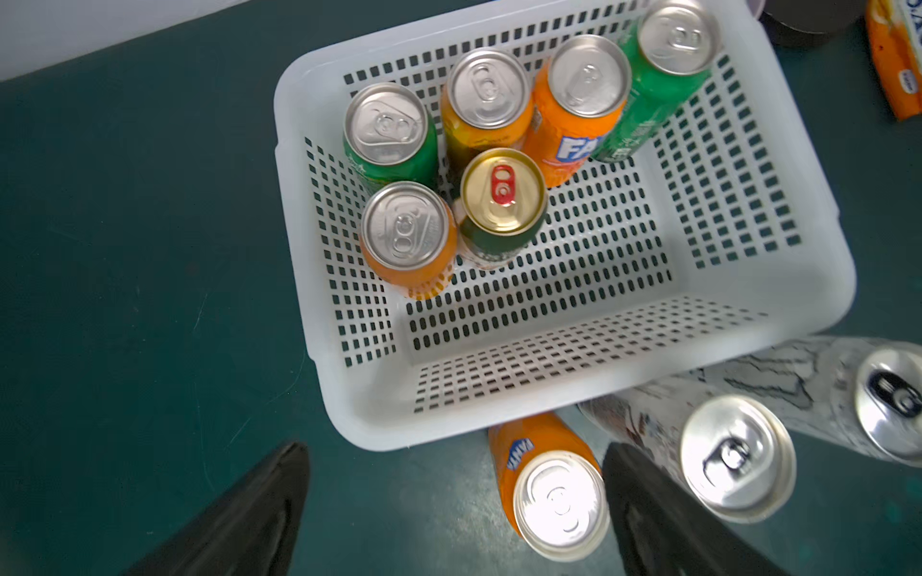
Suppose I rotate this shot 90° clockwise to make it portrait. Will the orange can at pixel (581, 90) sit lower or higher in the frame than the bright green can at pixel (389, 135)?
lower

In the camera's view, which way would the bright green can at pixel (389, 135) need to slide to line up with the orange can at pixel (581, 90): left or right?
right

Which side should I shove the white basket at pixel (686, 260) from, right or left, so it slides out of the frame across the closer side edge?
left

